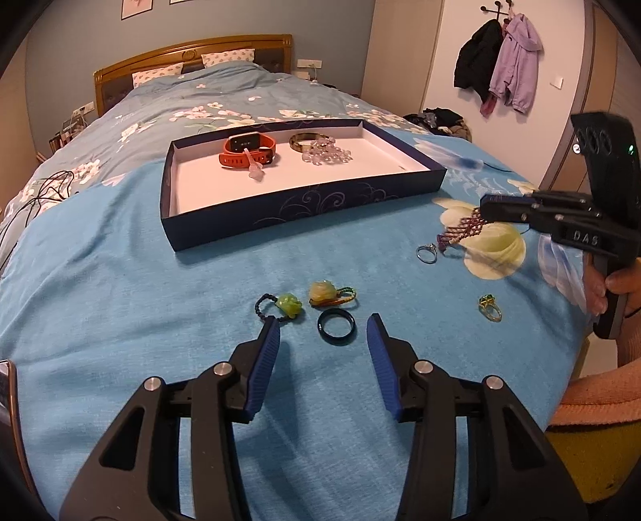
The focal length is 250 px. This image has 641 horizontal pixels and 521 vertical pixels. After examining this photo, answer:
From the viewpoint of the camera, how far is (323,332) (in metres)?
0.14

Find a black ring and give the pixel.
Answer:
(335, 326)

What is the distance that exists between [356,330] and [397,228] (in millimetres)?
111

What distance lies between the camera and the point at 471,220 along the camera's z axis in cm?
19.0

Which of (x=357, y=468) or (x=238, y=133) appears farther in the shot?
(x=238, y=133)

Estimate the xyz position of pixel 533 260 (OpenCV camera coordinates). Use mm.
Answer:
(242, 3, 208)

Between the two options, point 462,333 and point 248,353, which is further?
point 462,333

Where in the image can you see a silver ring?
[427, 253]

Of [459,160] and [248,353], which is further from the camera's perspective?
[459,160]

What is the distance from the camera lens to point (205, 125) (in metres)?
0.49

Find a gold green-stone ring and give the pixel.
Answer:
(490, 307)

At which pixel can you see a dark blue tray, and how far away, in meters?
[305, 209], 0.203 meters

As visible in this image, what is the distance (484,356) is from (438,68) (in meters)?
2.18

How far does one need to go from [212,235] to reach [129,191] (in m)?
0.16

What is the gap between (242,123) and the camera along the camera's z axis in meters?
0.54

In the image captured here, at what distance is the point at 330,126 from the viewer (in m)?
0.35

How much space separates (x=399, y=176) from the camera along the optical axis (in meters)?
0.23

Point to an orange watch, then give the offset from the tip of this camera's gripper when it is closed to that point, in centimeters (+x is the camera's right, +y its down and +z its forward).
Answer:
(234, 161), offset (-10.1, -14.5, 12.2)

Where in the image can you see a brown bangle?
(307, 140)

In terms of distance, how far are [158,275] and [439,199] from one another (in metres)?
0.29

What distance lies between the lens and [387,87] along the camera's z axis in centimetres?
194.8

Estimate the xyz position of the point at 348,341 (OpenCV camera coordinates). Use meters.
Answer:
(0.014, 0.048, 0.137)

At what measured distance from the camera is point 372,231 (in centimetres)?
20.7
